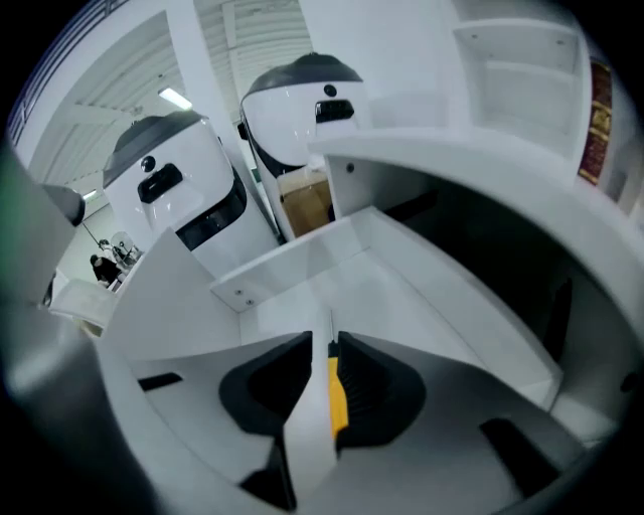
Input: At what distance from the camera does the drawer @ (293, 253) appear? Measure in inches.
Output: 9.2 inches
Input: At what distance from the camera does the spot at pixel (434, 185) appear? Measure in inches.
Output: 12.6 inches
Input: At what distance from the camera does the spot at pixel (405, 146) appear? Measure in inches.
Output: 2.6 inches
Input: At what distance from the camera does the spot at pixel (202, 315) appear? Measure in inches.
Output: 6.3 inches
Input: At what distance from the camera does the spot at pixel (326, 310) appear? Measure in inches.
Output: 9.0 inches
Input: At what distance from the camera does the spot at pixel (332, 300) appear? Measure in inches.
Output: 9.4 inches
